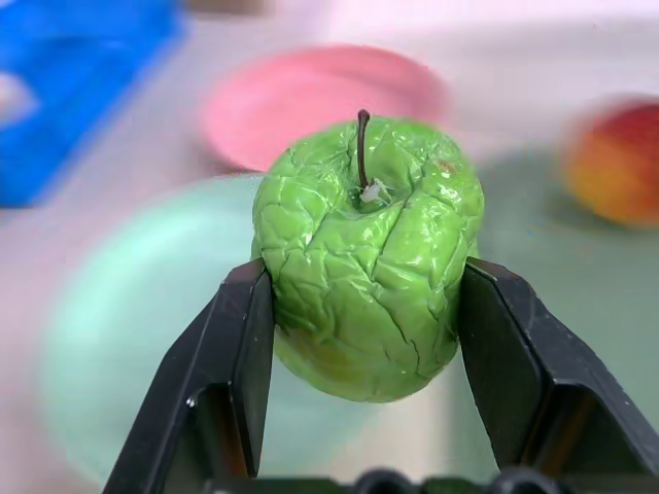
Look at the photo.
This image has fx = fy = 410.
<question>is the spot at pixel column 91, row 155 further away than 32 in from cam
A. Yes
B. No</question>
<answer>B</answer>
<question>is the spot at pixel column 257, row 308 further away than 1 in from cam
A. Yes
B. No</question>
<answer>A</answer>
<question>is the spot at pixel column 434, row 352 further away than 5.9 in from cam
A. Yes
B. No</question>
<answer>B</answer>
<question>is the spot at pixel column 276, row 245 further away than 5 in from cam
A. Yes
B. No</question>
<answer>B</answer>
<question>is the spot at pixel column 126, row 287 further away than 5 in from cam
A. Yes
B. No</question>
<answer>A</answer>
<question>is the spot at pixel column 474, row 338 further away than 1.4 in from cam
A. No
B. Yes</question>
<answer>B</answer>
